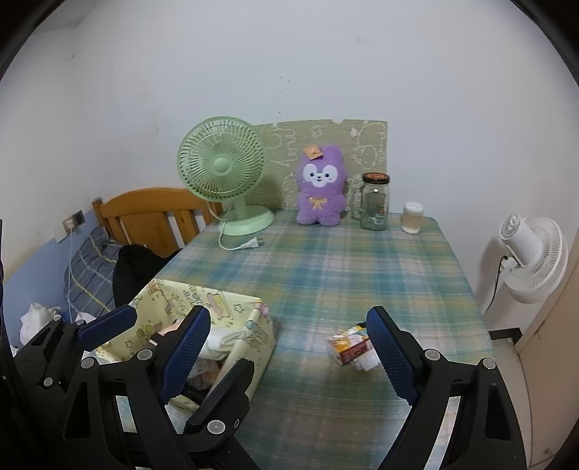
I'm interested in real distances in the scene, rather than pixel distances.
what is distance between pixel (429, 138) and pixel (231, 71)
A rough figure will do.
617 mm
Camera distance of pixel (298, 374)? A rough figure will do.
265 mm
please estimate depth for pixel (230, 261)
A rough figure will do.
510 mm
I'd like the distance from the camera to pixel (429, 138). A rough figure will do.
479 mm
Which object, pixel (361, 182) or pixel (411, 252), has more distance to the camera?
pixel (361, 182)
